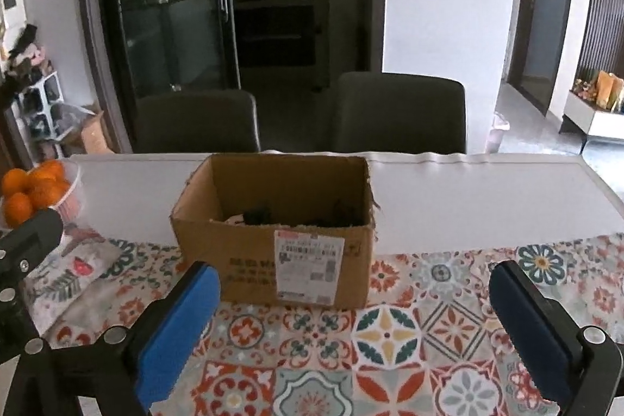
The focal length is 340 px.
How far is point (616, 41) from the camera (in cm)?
203.4
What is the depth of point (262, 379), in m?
0.34
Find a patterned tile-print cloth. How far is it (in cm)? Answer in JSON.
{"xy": [423, 365], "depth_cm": 35.8}
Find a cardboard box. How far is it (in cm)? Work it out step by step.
Position in the image: (301, 190)
Edges: (270, 304), (274, 154)
Span in the image = √((274 - 270)² + (304 - 154)²) = 150 px
Actual span ≈ 20.6 cm
Distance from the camera = focal length · actual span / span in the image = 340 · 20.6 / 150 = 46.7 cm
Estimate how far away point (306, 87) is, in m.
3.02
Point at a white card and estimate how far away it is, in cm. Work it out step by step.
Position in the image: (308, 261)
Edges: (275, 264), (339, 272)
Span in the image = √((339 - 275)² + (272 - 264)²) = 64 px
Actual span ≈ 7.5 cm
Distance from the camera = focal length · actual span / span in the image = 340 · 7.5 / 64 = 39.8 cm
